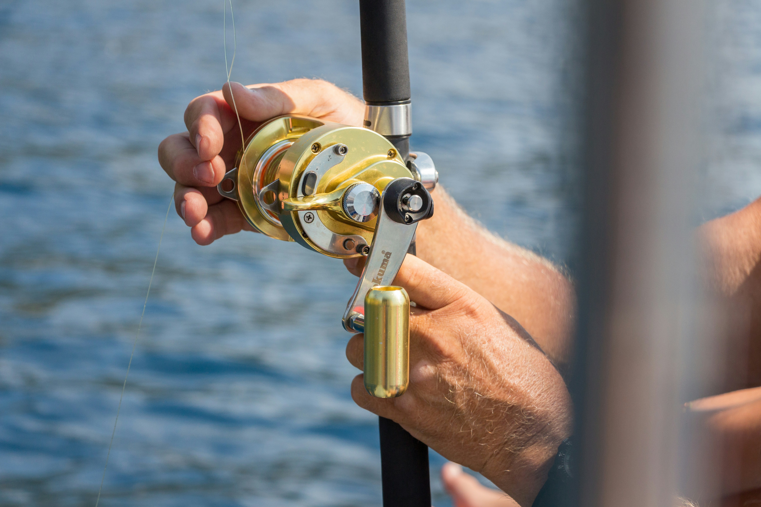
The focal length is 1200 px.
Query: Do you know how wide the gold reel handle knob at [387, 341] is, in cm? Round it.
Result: 2 centimeters
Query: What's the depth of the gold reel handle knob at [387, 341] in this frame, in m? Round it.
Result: 0.57 meters
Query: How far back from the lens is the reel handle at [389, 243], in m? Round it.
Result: 0.60 meters
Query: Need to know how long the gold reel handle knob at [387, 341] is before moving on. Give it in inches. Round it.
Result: 2 inches
